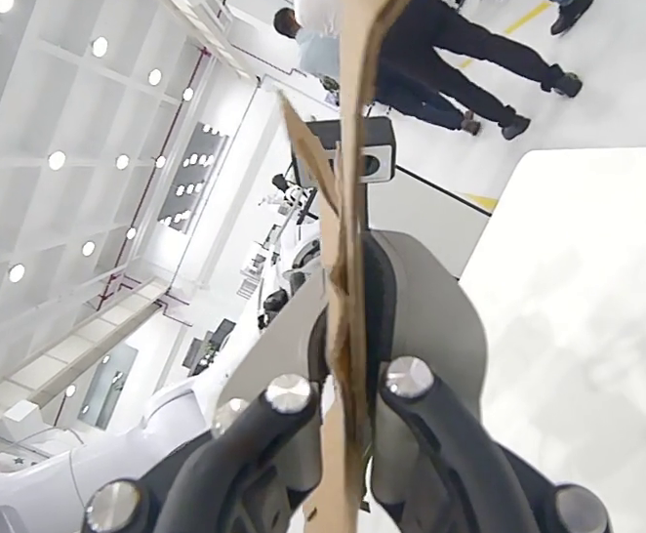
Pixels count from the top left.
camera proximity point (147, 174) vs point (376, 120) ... point (376, 120)
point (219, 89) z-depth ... 6.0 m
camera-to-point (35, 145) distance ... 4.6 m
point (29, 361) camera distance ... 5.8 m
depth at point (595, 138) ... 1.6 m
